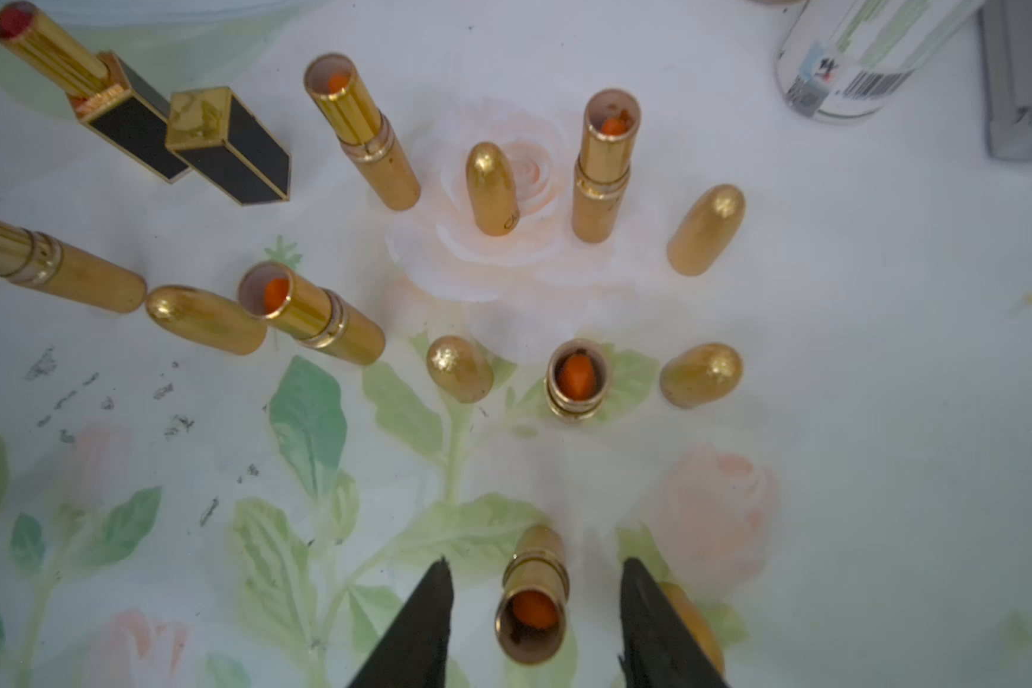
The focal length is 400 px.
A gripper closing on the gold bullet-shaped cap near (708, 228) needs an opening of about 1.8 centimeters.
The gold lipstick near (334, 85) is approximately 1.8 centimeters in width.
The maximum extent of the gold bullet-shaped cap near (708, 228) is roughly 3.8 centimeters.
